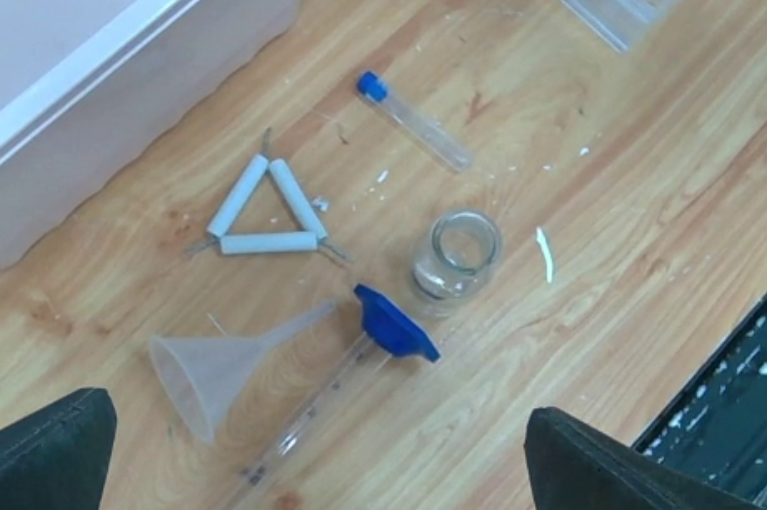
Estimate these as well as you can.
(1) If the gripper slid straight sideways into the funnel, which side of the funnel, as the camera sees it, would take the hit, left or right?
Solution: right
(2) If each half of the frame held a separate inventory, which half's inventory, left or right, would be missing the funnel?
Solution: right
